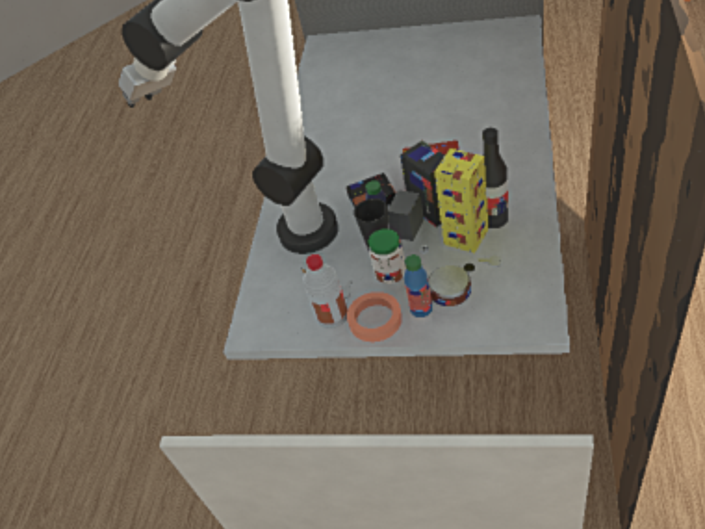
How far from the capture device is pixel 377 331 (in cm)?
141.1

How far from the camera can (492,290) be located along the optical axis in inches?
57.35

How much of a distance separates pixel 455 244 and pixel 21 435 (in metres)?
1.751

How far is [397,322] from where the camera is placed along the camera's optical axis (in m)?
1.423

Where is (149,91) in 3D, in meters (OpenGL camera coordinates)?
(-0.419, 0.356, -1.583)

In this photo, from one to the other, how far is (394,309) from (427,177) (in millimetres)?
279

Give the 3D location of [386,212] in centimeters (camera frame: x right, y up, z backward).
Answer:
(7.0, 10.5, -150.5)

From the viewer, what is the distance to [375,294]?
4.836ft

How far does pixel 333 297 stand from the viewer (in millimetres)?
1408

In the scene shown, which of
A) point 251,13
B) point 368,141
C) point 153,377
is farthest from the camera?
point 153,377

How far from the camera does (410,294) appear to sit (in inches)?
55.03

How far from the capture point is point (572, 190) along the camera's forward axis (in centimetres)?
281.5

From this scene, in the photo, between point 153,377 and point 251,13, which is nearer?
point 251,13

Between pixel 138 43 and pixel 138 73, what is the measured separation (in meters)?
0.111

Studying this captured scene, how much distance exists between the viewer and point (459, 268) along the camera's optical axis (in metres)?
1.465

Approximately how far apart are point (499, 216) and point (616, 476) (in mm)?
911
